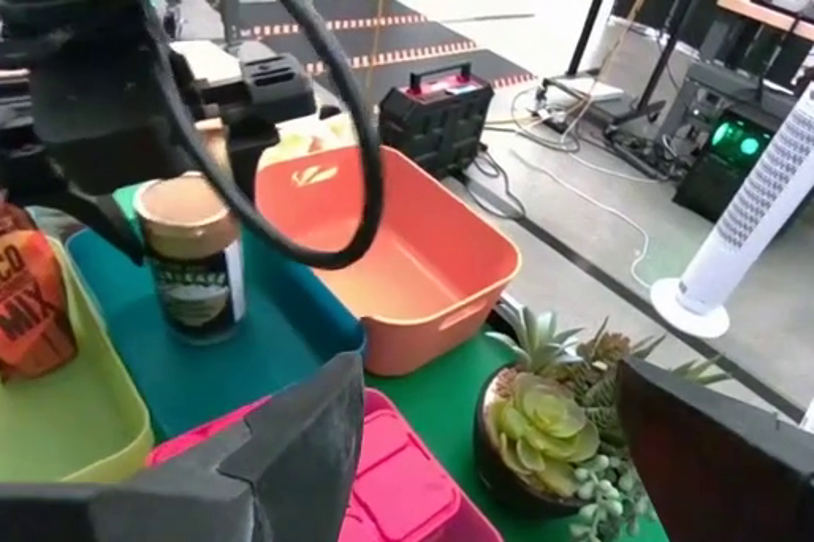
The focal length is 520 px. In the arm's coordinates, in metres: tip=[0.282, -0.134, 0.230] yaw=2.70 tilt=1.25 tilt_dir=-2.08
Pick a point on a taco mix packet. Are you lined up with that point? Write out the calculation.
Taco mix packet: pixel (0, 301)
Going straight down, the gripper lands: below the picture
Offset right in the picture ≈ -0.248 m
Offset up in the picture ≈ 0.154 m
Picture right, in the arm's axes = (cos(yaw), sin(yaw)) = (cos(2.70), sin(2.70)) = (-0.904, 0.427)
Picture up, in the arm's axes = (-sin(yaw), cos(yaw)) = (-0.427, -0.904)
Move = offset right × picture right + offset up × picture up = -0.248 × (-0.904, 0.427) + 0.154 × (-0.427, -0.904) = (0.158, -0.245) m
Target = tip + move = (0.282, -0.134) + (0.158, -0.245) = (0.440, -0.379) m
Length of the move = √(0.158² + (-0.245)²) = 0.292 m
Lined up (within 0.02 m)? 0.292 ≥ 0.02, so no
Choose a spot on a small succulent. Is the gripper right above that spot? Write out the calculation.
Small succulent: pixel (543, 428)
Going straight down, the gripper lands: below the picture
Offset right in the picture ≈ 0.075 m
Offset up in the picture ≈ 0.104 m
Picture right, in the arm's axes = (cos(yaw), sin(yaw)) = (cos(2.70), sin(2.70)) = (-0.904, 0.427)
Picture up, in the arm's axes = (-sin(yaw), cos(yaw)) = (-0.427, -0.904)
Move = offset right × picture right + offset up × picture up = 0.075 × (-0.904, 0.427) + 0.104 × (-0.427, -0.904) = (-0.112, -0.062) m
Target = tip + move = (0.282, -0.134) + (-0.112, -0.062) = (0.170, -0.196) m
Length of the move = √((-0.112)² + (-0.062)²) = 0.128 m
Lined up (within 0.02 m)? 0.128 ≥ 0.02, so no
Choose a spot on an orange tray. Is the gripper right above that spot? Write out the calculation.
Orange tray: pixel (407, 252)
Going straight down, the gripper lands: below the picture
Offset right in the picture ≈ -0.010 m
Offset up in the picture ≈ 0.333 m
Picture right, in the arm's axes = (cos(yaw), sin(yaw)) = (cos(2.70), sin(2.70)) = (-0.904, 0.427)
Picture up, in the arm's axes = (-sin(yaw), cos(yaw)) = (-0.427, -0.904)
Move = offset right × picture right + offset up × picture up = -0.010 × (-0.904, 0.427) + 0.333 × (-0.427, -0.904) = (-0.133, -0.305) m
Target = tip + move = (0.282, -0.134) + (-0.133, -0.305) = (0.149, -0.439) m
Length of the move = √((-0.133)² + (-0.305)²) = 0.333 m
Lined up (within 0.02 m)? 0.333 ≥ 0.02, so no
